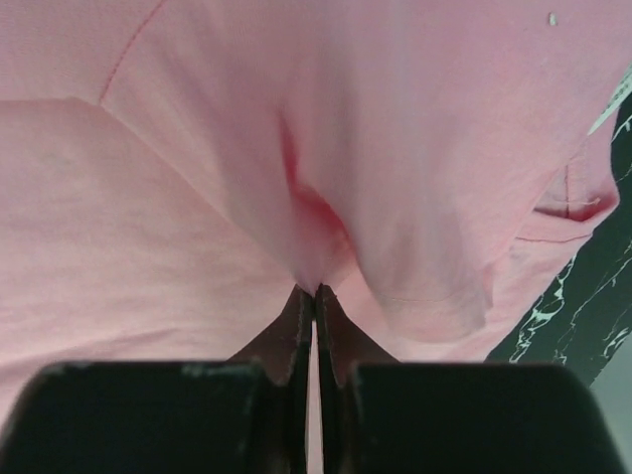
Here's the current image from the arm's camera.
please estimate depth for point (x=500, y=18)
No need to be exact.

~129 mm

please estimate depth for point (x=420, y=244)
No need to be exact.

~167 mm

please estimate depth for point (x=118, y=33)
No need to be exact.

~101 mm

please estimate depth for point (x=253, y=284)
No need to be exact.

~161 mm

